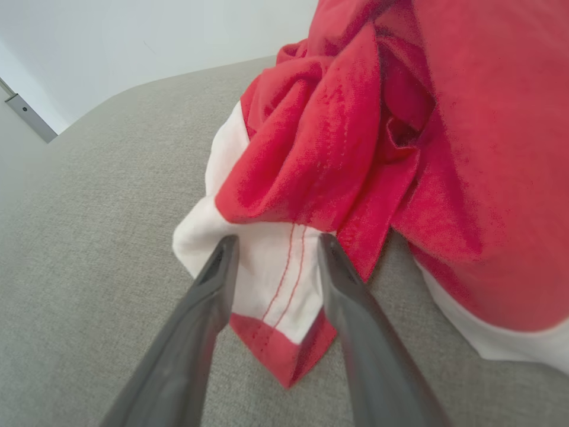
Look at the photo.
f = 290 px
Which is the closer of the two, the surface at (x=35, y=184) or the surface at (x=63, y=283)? The surface at (x=63, y=283)
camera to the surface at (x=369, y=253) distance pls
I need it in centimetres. 11.1 cm
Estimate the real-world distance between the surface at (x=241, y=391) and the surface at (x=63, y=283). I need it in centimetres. 16.0 cm
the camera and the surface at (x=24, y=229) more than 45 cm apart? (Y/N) N
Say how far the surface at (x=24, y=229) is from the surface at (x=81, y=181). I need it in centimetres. 7.0 cm
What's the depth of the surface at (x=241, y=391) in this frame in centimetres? 10.6 cm
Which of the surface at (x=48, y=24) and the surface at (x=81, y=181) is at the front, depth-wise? The surface at (x=81, y=181)
